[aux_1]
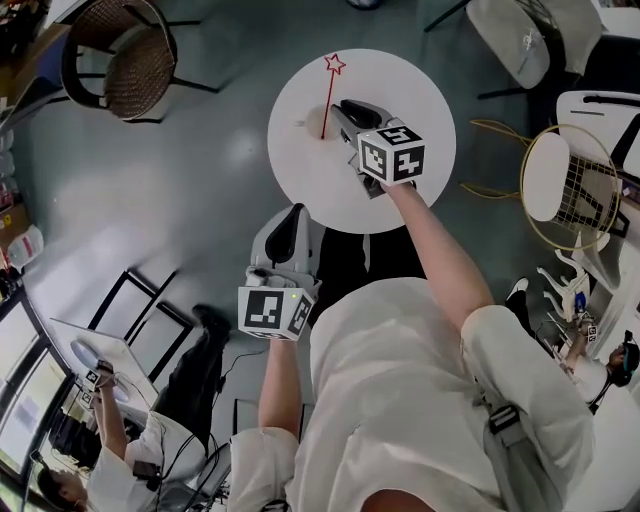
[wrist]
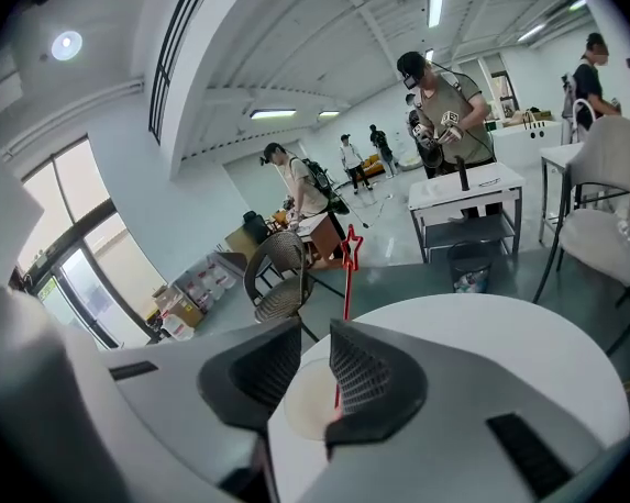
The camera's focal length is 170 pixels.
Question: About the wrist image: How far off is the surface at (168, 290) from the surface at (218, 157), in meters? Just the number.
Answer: 3.16

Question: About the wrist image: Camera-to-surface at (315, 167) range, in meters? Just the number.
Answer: 1.80

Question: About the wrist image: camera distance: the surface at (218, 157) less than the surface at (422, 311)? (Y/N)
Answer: N.

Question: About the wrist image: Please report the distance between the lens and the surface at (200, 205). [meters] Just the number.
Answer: 3.11

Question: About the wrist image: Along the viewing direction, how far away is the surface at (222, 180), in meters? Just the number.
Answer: 3.48

